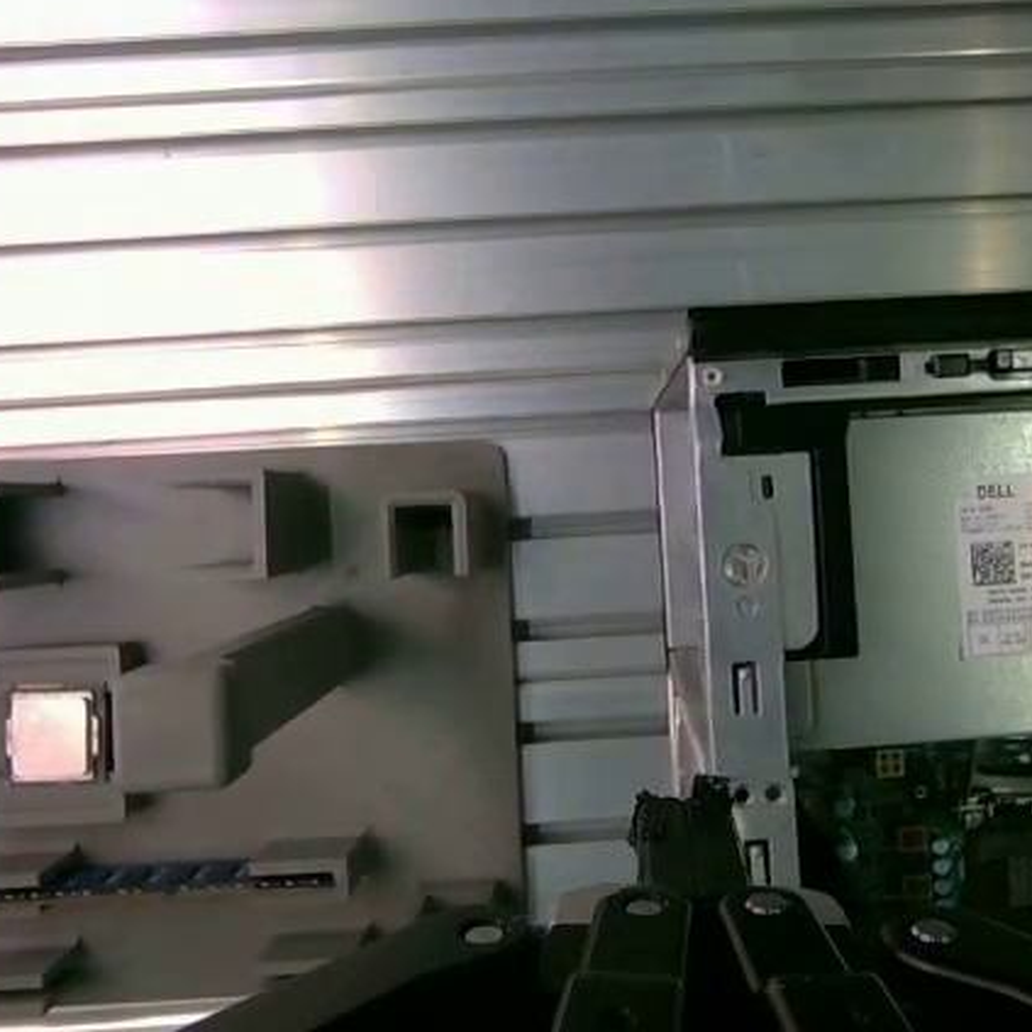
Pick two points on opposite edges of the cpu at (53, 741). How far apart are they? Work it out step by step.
True span ≈ 3.4 cm
Opposite edges: (53, 689), (53, 781)
Apparent span = 781 − 689 = 92 px
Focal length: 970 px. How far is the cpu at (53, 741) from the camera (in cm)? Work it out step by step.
Distance from the camera = focal length × true span / apparent span = 970 × 3.4 / 92 = 35.8 cm
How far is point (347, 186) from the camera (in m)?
0.384
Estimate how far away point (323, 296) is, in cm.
38.2
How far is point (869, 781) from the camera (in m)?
0.360
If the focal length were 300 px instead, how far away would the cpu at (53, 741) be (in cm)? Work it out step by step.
Distance from the camera = focal length × true span / apparent span = 300 × 3.4 / 92 = 11.1 cm
